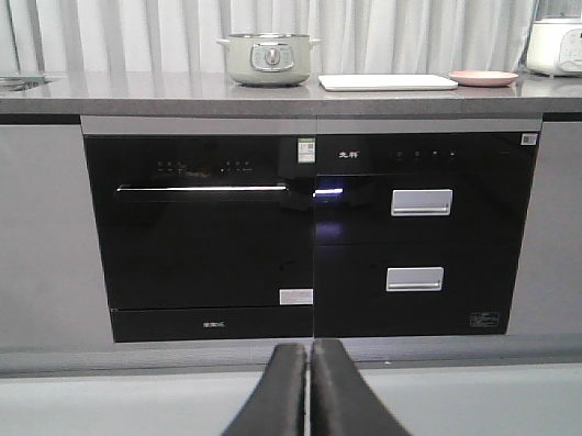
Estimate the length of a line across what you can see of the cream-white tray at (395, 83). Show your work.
Physical span ≈ 38.5 cm
Edges: (320, 83), (457, 83)
Apparent span = 457 - 320 = 137 px
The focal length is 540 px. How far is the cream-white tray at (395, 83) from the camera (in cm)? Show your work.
Distance = focal length * physical span / apparent span = 540 * 38.5 / 137 = 151.8 cm
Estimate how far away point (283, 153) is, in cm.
142.2
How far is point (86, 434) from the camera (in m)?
1.416
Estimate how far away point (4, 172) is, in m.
1.391
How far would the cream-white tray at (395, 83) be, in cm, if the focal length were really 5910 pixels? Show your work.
Distance = focal length * physical span / apparent span = 5910 * 38.5 / 137 = 1660.8 cm
